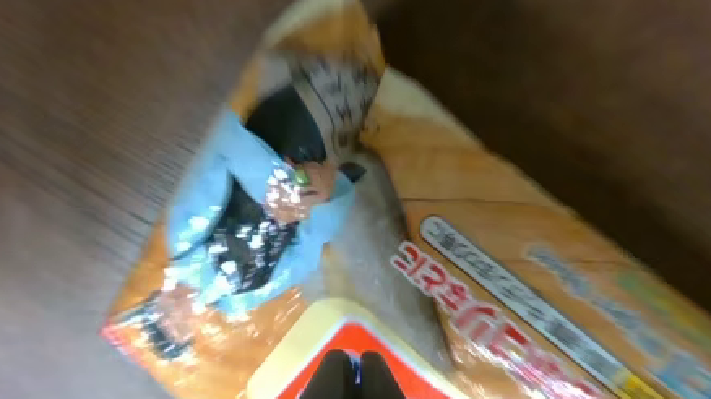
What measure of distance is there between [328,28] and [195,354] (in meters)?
0.084

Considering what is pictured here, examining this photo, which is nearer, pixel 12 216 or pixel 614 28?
pixel 614 28

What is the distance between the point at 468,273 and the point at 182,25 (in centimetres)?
12.5

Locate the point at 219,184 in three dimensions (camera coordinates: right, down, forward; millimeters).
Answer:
(-30, -3, 117)

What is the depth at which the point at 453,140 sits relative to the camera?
0.110 meters

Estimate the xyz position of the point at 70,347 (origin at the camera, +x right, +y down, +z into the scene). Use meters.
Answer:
(-0.128, 0.067, 0.237)

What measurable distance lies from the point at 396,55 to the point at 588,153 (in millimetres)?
54

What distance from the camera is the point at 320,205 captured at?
4.19 inches

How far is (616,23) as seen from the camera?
116mm

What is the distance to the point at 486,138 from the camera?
134 mm

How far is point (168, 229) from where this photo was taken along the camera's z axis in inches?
5.04

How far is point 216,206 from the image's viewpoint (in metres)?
0.118

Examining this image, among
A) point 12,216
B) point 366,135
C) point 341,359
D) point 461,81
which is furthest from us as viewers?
point 12,216

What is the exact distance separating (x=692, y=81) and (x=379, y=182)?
0.233ft

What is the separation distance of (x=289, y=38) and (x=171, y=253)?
59 millimetres

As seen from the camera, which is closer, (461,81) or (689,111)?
(689,111)

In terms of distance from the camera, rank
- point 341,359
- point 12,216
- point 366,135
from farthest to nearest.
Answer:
point 12,216
point 366,135
point 341,359

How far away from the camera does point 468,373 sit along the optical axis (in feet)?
0.343

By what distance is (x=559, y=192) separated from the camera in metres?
0.129

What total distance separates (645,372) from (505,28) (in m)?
0.080

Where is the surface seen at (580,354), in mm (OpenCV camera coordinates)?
(42, 29, 99)

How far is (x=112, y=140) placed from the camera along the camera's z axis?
0.642ft
